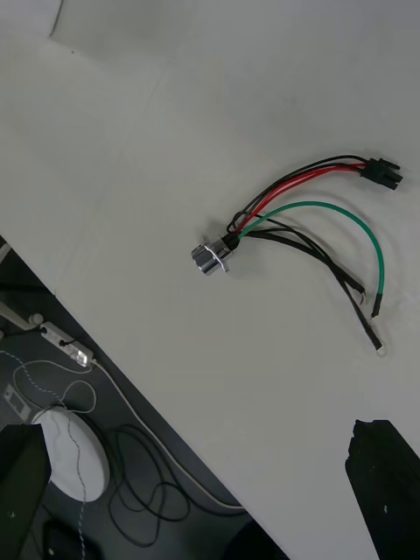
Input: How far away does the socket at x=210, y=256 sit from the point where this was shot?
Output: It's 30.0 centimeters away.
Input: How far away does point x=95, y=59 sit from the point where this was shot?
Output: It's 32.4 centimeters away.
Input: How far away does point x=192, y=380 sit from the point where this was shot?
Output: It's 36.1 centimeters away.
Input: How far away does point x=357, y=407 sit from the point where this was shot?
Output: It's 28.9 centimeters away.
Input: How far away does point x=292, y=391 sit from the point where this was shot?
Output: It's 31.3 centimeters away.
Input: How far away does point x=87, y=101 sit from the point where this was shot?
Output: It's 33.9 centimeters away.
